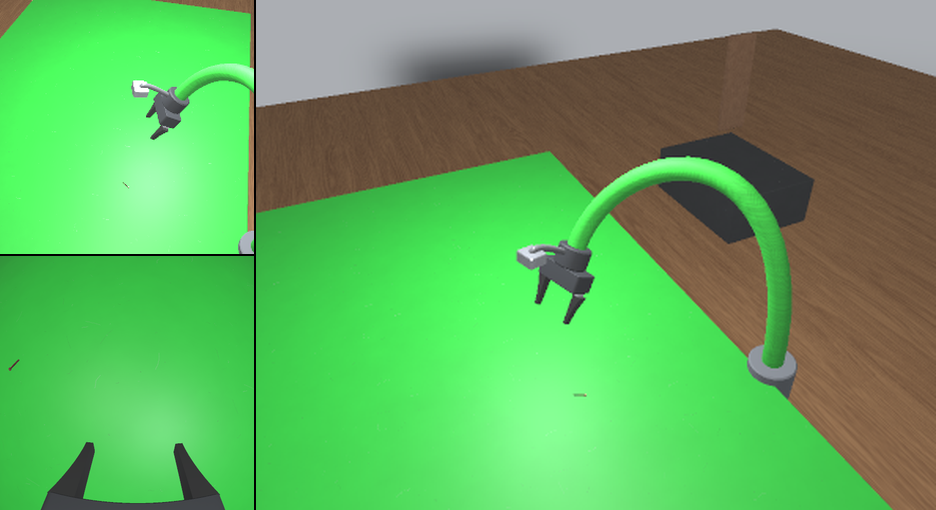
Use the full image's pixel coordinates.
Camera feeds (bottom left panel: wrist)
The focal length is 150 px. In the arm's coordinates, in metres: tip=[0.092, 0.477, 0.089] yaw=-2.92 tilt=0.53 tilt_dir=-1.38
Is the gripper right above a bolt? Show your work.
Bolt: at (12, 365)
Where the gripper would land: (133, 442)
Gap right in the picture ≈ -0.183 m
Gap up in the picture ≈ 0.093 m
Picture right, in the arm's axes = (cos(yaw), sin(yaw)) = (cos(-2.92), sin(-2.92)) = (-0.976, -0.220)
Picture up, in the arm's axes = (-sin(yaw), cos(yaw)) = (0.220, -0.976)
Move = gap right × picture right + gap up × picture up = -0.183 × (-0.976, -0.220) + 0.093 × (0.220, -0.976) = (0.199, -0.051) m
New position = tip + move = (0.092, 0.477) + (0.199, -0.051) = (0.291, 0.426) m
Distance to move = √(0.199² + (-0.051)²) = 0.205 m
Lined up (within 0.02 m)? 0.205 ≥ 0.02, so no
